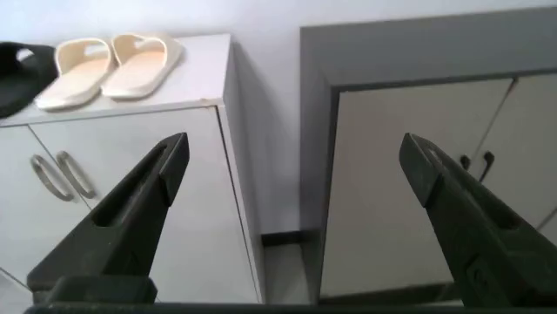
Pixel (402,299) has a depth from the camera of 778 mm.
